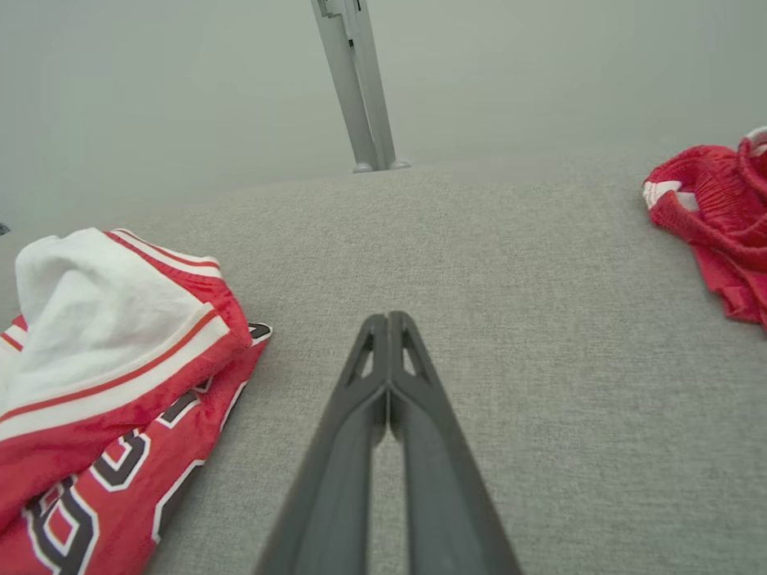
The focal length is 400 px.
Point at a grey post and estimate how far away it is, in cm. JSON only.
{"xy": [357, 82], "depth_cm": 62.8}
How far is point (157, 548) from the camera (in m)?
0.180
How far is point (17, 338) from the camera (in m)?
0.273
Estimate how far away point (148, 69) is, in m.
0.673
